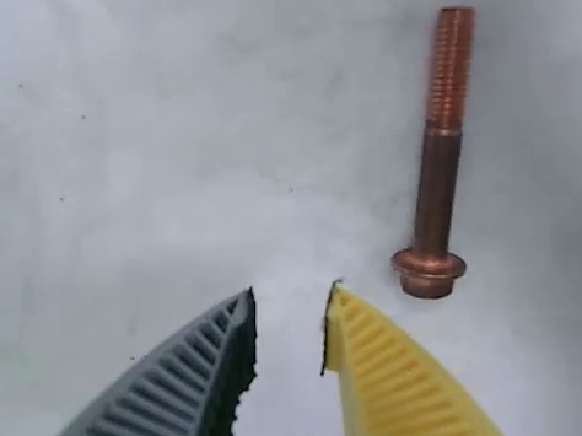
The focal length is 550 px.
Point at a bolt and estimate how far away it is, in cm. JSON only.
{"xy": [437, 155], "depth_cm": 15.9}
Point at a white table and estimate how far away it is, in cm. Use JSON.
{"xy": [85, 81], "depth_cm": 16.9}
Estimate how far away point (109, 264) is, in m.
0.185
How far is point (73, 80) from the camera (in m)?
0.170
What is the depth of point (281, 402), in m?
0.195
